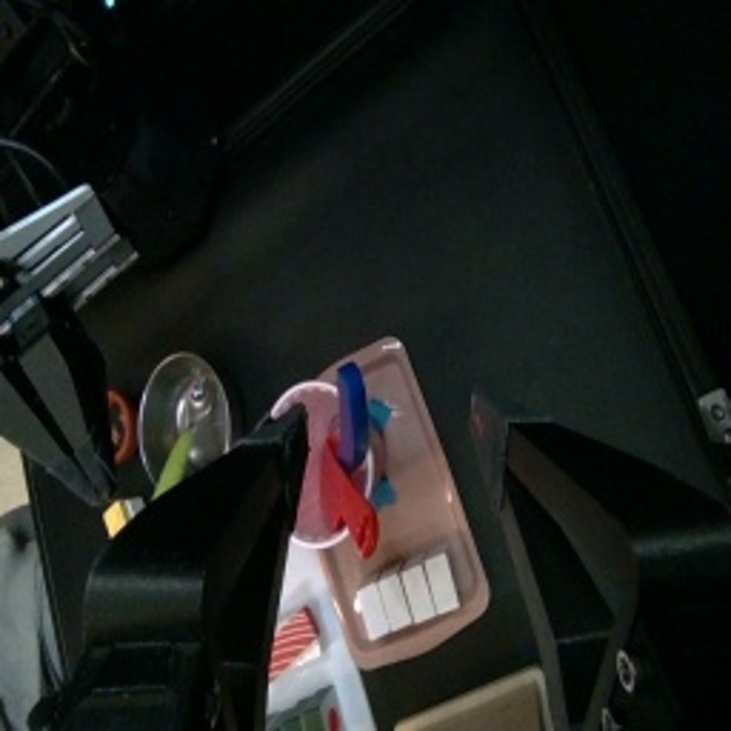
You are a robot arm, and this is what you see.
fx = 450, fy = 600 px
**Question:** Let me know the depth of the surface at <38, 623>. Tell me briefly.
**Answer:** I'd estimate 0.795 m.

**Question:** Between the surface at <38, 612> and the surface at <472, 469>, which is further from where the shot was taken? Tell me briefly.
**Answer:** The surface at <38, 612> sits farther back.

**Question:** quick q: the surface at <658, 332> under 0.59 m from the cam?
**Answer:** yes

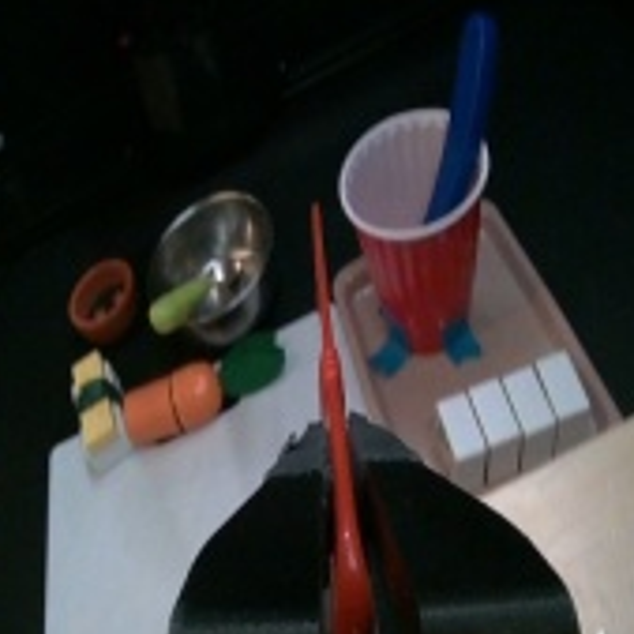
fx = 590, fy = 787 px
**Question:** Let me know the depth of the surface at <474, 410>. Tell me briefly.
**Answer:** I'd estimate 0.292 m.

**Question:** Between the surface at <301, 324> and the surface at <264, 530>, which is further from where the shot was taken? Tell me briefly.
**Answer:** The surface at <301, 324> sits farther back.

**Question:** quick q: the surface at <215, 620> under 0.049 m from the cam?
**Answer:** no

